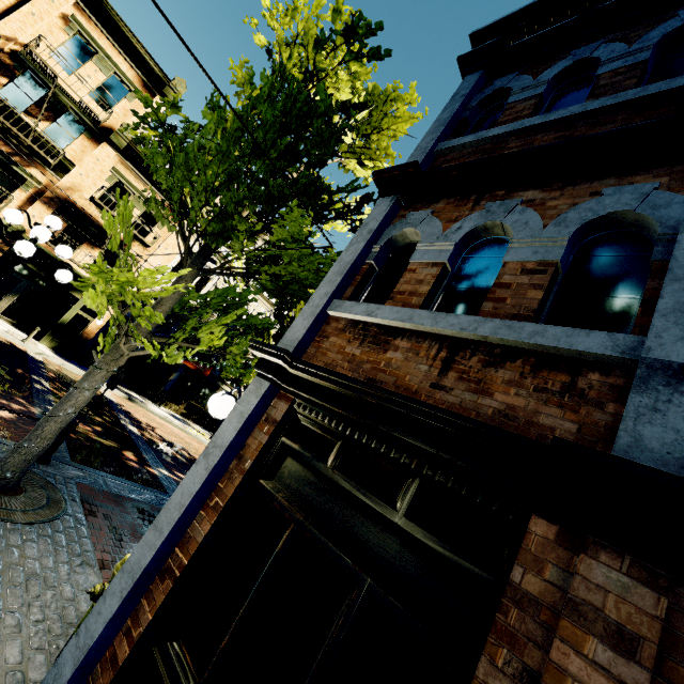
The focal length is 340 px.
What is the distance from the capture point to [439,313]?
291 centimetres

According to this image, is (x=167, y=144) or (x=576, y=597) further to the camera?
(x=167, y=144)

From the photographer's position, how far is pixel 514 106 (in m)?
4.38

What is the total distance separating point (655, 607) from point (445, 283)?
8.64ft

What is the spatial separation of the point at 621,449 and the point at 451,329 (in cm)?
133

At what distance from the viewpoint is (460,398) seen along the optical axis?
8.05ft

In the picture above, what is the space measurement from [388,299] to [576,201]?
181 cm

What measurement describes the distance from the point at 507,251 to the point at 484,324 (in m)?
0.84

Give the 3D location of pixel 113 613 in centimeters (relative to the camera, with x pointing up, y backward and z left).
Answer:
(-225, -282, 188)

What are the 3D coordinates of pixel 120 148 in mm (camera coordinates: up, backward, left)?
(10032, -17688, 11469)

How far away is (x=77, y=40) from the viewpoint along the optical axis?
16.4 meters

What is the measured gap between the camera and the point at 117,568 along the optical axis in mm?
3299

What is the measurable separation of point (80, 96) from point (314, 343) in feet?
71.0

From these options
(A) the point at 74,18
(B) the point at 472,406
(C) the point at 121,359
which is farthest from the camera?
(A) the point at 74,18

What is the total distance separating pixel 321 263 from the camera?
241 inches

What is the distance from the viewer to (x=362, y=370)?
3.12 meters

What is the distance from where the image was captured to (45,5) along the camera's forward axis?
50.0 ft

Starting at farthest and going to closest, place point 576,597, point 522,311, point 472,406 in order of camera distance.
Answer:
point 522,311 → point 472,406 → point 576,597

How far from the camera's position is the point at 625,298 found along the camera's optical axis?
7.89 feet

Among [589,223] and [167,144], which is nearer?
[589,223]

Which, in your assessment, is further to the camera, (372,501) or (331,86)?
(331,86)

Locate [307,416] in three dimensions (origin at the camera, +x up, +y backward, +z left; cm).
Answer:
(-73, -335, 34)

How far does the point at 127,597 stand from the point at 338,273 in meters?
3.63
